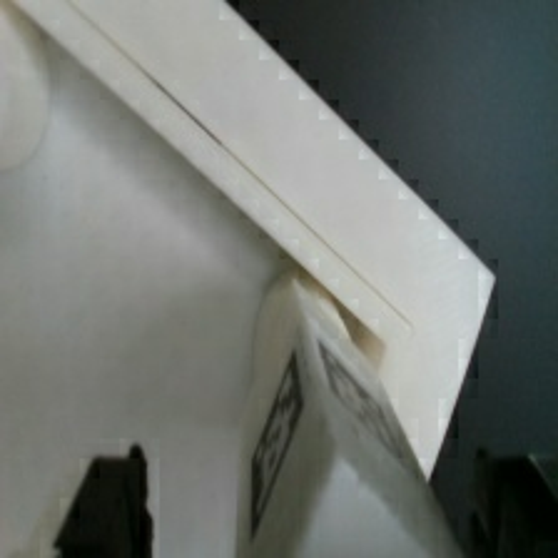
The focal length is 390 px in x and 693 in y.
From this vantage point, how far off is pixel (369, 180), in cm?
12.1 centimetres
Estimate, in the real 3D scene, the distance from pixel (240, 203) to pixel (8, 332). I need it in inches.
3.7 inches
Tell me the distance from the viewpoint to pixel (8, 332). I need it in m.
0.143 metres
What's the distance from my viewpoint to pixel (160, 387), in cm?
15.0 centimetres
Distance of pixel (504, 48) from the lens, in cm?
14.9 centimetres
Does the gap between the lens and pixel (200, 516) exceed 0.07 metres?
Yes
